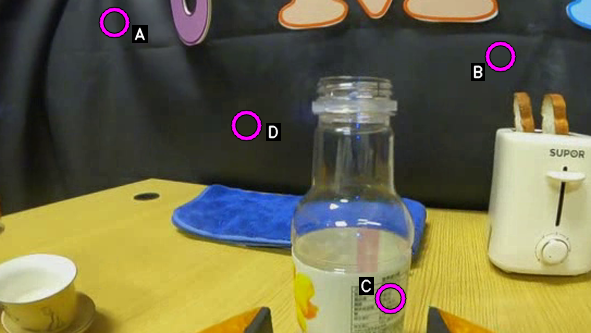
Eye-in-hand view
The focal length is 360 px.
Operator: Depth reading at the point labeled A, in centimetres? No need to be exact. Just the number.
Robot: 84
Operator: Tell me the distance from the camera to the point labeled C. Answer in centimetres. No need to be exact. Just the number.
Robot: 14
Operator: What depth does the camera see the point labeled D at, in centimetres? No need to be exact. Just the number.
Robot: 67
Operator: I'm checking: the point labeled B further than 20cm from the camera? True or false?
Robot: true
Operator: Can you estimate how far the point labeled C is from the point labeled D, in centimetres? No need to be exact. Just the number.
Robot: 57
